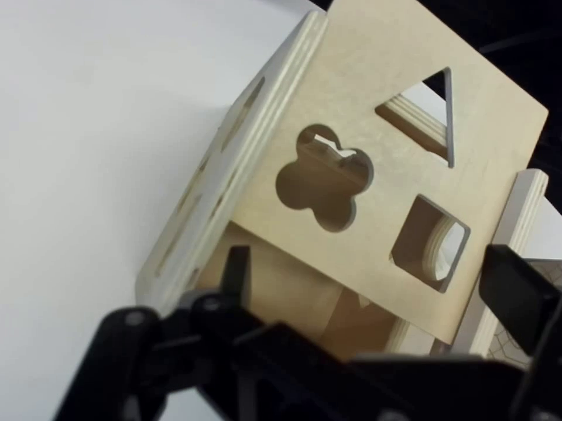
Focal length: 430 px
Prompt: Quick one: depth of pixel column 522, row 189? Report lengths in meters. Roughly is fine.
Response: 0.19 m

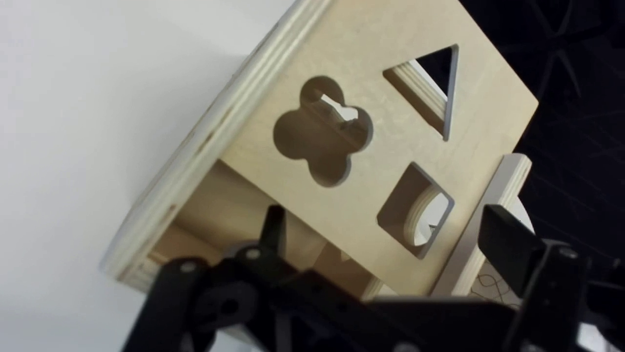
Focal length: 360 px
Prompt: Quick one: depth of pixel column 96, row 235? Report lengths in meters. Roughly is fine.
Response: 0.22 m

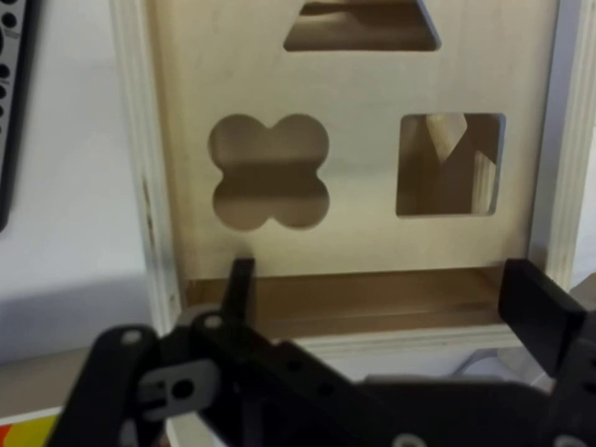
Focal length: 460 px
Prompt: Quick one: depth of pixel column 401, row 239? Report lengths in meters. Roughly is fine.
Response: 0.16 m

